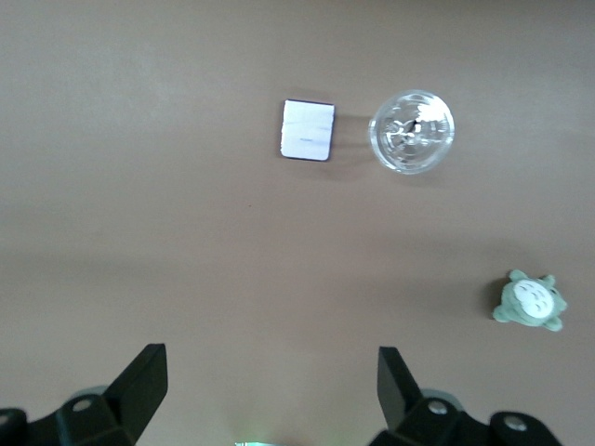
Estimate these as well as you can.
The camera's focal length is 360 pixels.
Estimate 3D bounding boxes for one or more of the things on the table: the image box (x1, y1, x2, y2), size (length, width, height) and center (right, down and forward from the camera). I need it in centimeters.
1. green plush toy: [493, 269, 567, 332], [9.5, 8.5, 7.7], [38.4, 12.8, 58.4] cm

